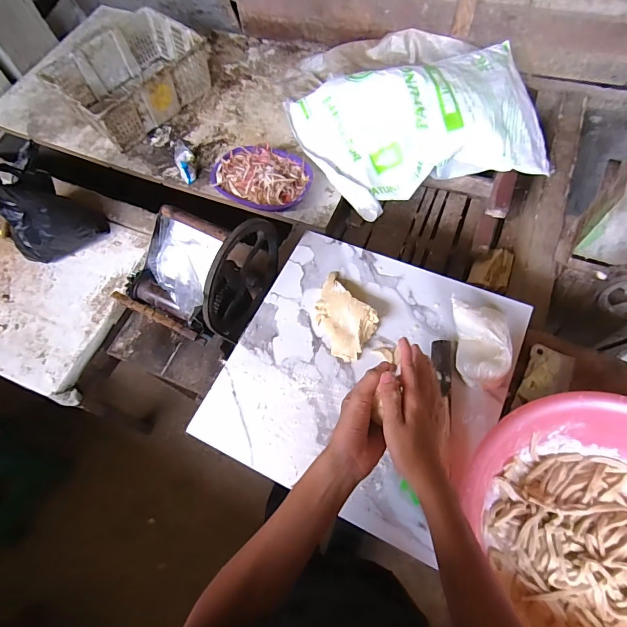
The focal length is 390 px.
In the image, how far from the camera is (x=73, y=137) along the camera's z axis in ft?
4.518

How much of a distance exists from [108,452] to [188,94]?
4.429 ft

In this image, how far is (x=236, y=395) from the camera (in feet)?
2.351

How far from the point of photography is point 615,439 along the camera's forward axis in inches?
24.25

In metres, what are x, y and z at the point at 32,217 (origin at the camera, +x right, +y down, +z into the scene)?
(-0.769, -0.262, 1.064)

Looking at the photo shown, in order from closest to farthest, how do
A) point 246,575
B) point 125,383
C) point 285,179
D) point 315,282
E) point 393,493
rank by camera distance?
point 246,575
point 393,493
point 315,282
point 285,179
point 125,383

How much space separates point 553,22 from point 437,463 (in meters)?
1.538

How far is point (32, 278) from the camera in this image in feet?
3.856

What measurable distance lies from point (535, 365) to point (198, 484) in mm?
1323

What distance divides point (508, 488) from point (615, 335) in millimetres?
778

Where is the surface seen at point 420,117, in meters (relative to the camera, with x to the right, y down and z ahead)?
(0.291, -0.531, 1.056)

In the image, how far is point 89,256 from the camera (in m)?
1.199

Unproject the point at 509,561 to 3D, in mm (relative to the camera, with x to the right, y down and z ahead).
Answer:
(298, 378, 577)

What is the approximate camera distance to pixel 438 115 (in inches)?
41.09

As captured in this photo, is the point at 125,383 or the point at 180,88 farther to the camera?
the point at 125,383

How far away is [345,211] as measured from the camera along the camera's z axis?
1.338 m

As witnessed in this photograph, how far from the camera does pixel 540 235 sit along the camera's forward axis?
1.095 m

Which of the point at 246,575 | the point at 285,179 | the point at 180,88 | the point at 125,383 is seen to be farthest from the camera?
the point at 125,383

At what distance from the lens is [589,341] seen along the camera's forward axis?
113.2cm

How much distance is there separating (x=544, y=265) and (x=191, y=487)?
1457 millimetres

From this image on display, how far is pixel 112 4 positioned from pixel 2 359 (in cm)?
162.9

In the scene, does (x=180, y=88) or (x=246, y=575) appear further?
(x=180, y=88)

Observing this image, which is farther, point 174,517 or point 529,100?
point 174,517
